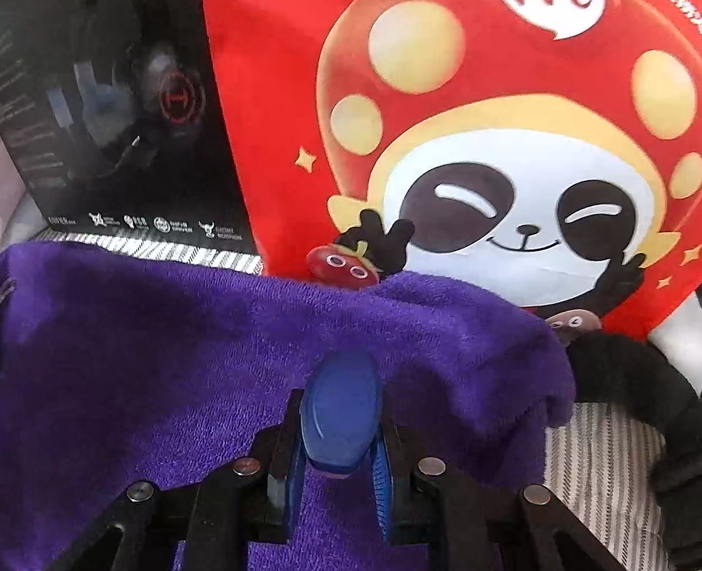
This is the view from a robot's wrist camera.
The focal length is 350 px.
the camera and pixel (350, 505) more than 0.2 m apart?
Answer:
Nope.
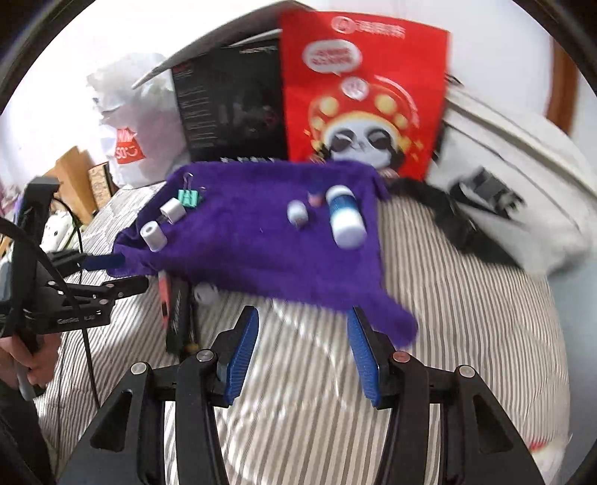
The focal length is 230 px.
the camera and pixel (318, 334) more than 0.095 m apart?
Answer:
Yep.
